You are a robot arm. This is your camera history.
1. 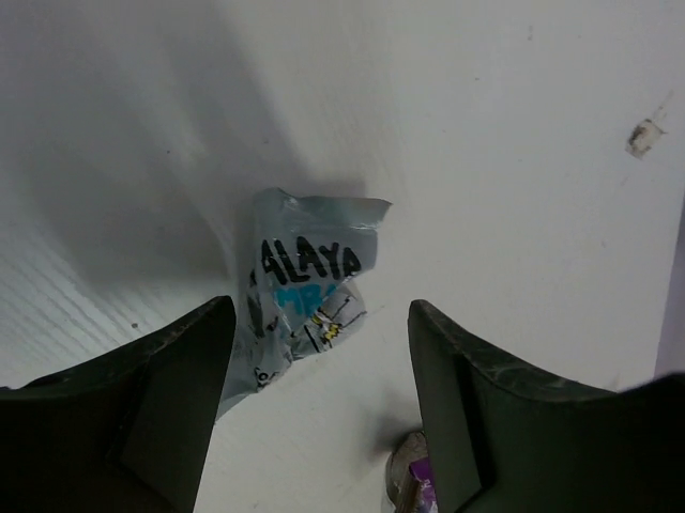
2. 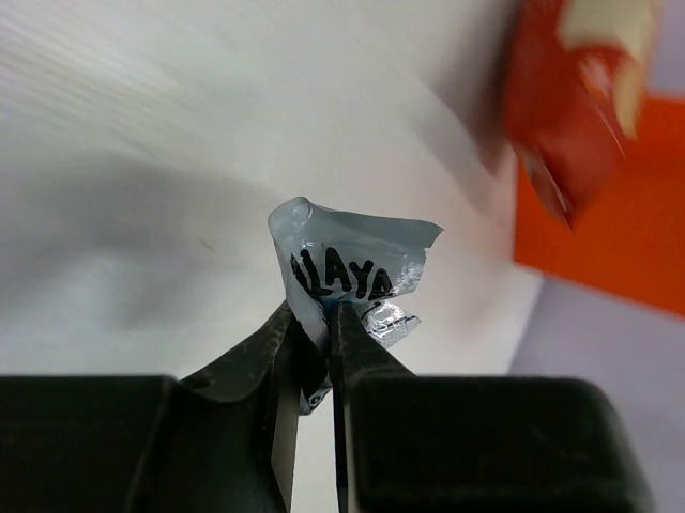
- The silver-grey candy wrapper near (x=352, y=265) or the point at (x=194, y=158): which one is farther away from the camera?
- the point at (x=194, y=158)
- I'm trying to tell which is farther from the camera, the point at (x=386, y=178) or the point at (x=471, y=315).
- the point at (x=471, y=315)
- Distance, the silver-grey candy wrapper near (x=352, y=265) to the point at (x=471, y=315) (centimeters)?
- 41 cm
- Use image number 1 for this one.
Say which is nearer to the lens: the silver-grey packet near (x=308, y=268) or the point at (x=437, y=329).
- the point at (x=437, y=329)
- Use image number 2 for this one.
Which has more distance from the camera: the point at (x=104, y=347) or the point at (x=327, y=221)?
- the point at (x=104, y=347)
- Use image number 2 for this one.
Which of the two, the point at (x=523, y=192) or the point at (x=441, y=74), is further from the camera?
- the point at (x=523, y=192)
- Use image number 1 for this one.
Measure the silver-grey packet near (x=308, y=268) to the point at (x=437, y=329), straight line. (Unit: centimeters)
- 6 cm
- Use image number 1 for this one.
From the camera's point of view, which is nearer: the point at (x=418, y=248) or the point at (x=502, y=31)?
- the point at (x=502, y=31)
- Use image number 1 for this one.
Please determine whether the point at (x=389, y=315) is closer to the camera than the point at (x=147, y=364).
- no
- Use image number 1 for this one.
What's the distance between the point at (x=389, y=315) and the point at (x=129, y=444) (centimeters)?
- 15 cm
